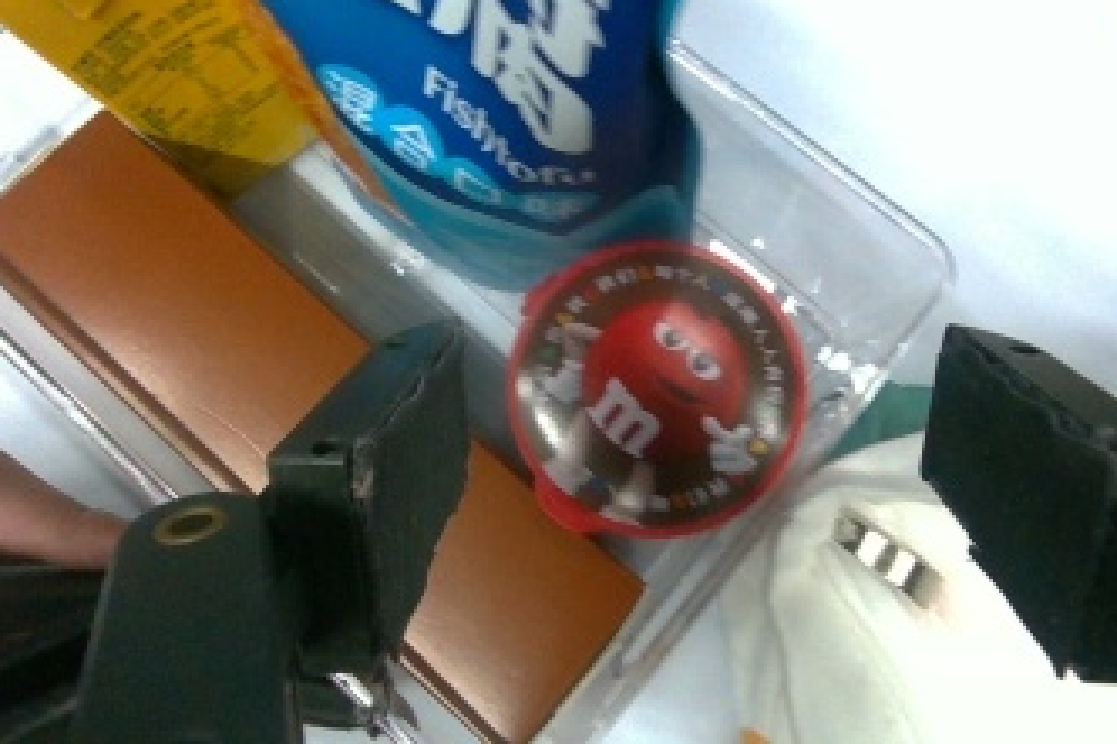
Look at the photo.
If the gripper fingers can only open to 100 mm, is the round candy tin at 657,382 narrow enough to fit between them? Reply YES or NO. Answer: YES.
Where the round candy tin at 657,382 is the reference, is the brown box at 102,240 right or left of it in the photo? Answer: Left.
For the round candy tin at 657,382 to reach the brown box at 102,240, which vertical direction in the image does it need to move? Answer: Up.
